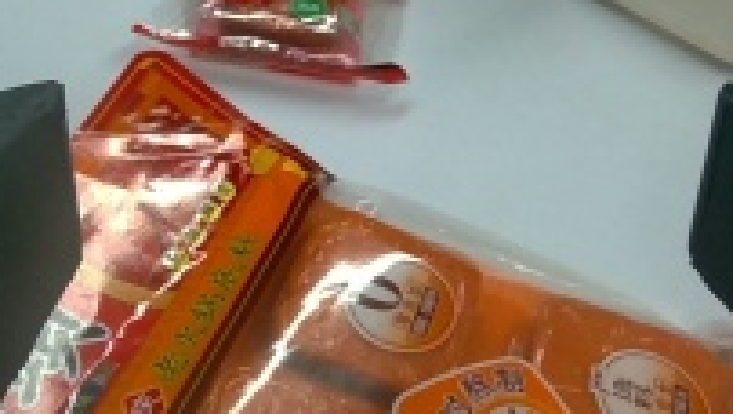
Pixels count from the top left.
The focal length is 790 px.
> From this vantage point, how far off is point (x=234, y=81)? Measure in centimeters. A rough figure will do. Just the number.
34
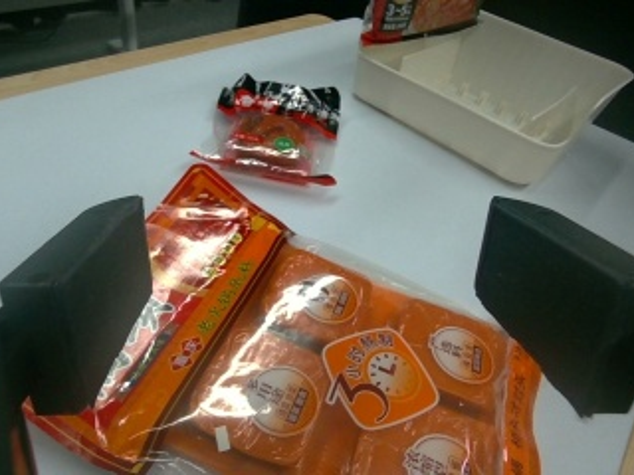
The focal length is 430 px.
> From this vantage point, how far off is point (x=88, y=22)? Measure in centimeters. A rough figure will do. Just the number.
196
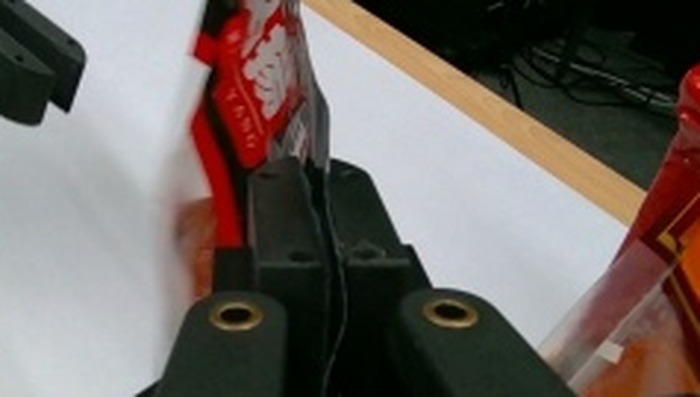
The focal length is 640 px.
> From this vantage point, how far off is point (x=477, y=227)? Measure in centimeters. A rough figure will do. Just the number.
43
